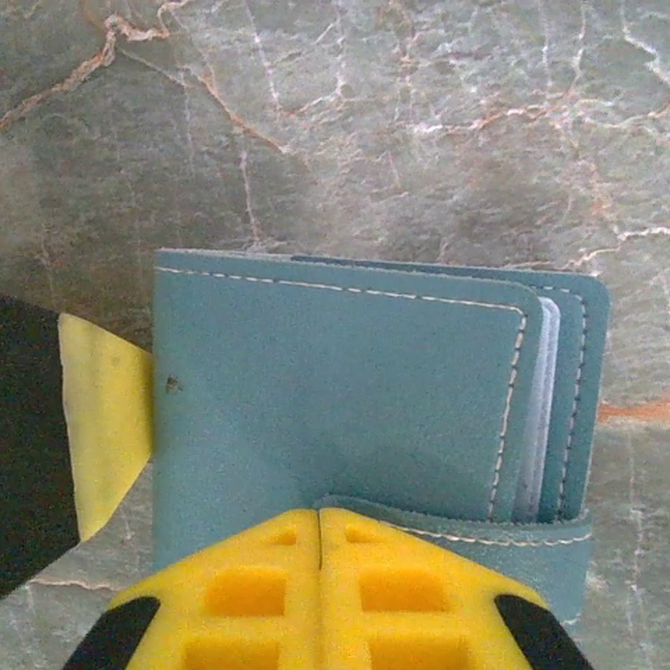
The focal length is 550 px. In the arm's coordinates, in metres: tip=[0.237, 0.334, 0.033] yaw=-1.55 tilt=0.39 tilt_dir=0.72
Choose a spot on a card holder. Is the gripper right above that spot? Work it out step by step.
Card holder: pixel (332, 405)
Going straight down, the gripper lands at: (349, 488)
Error right in the image: about 0.001 m
Error up in the image: about 0.023 m
Image right, in the arm's axes = (cos(yaw), sin(yaw)) = (cos(-1.55), sin(-1.55)) = (0.021, -1.000)
Image up, in the arm's axes = (-sin(yaw), cos(yaw)) = (1.000, 0.021)
Move = error right * image right + error up * image up = 0.001 * (0.021, -1.000) + 0.023 * (1.000, 0.021) = (0.023, -0.001) m
New position = tip + move = (0.237, 0.334) + (0.023, -0.001) = (0.260, 0.333) m
Length of the move = sqrt(0.023^2 + (-0.001)^2) = 0.023 m
Lined up (within 0.02 m)? 0.023 >= 0.02, so no
